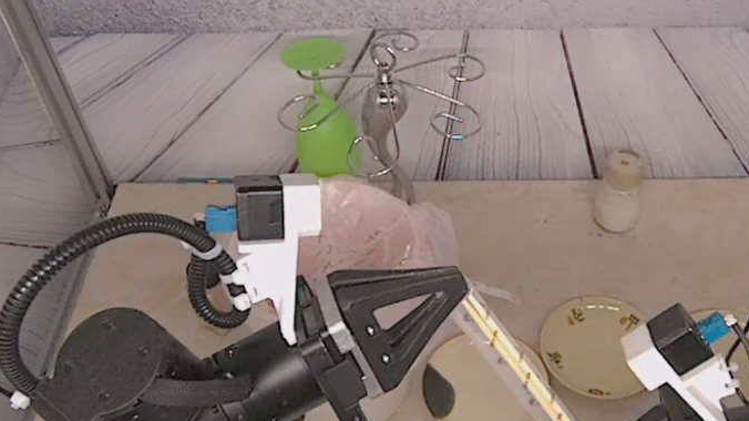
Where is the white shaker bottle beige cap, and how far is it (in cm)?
(617, 205), 116.6 cm
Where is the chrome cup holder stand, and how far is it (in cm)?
(388, 83), 92.4 cm
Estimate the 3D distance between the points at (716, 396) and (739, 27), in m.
0.695
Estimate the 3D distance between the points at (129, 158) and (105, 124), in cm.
7.3
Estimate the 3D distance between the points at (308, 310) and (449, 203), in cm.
77.0
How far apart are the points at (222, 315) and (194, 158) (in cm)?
81.4
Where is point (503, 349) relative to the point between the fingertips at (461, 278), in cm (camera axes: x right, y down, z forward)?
2.7, 4.5, 1.6
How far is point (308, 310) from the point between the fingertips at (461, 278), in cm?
9.6
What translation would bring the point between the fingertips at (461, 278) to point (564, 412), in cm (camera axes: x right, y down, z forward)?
6.8, 8.9, 3.6
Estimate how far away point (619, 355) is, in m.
0.521
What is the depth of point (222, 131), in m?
1.194
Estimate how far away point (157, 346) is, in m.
0.410
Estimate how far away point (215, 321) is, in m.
0.485
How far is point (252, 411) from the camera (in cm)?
47.3
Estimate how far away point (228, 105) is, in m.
1.167
